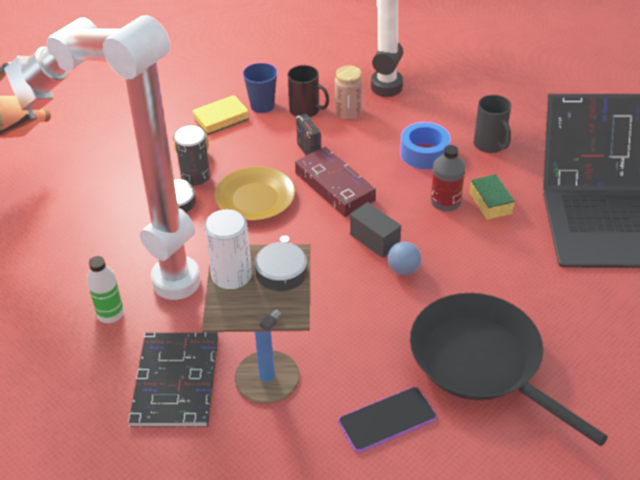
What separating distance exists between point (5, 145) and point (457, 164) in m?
1.05

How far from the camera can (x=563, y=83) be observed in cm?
231.3

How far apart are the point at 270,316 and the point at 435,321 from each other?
0.43 metres

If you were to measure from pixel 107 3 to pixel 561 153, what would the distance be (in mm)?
1364

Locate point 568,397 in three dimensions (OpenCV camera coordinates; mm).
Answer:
(440, 279, 1649)

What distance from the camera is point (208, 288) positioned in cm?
151.0

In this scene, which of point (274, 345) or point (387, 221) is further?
point (387, 221)

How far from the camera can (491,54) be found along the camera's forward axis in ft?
7.90

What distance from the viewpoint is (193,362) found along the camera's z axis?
1700 millimetres

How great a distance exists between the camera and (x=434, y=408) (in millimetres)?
1637

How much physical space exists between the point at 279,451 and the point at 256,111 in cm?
94.7

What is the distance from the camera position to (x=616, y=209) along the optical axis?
1970mm

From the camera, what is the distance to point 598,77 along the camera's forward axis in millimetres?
2329

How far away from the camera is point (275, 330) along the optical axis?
4.760 feet

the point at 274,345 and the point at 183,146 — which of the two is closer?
the point at 274,345

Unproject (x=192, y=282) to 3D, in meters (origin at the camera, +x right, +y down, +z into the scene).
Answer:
(-0.249, 0.083, 1.817)

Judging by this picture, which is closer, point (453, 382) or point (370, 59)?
point (453, 382)
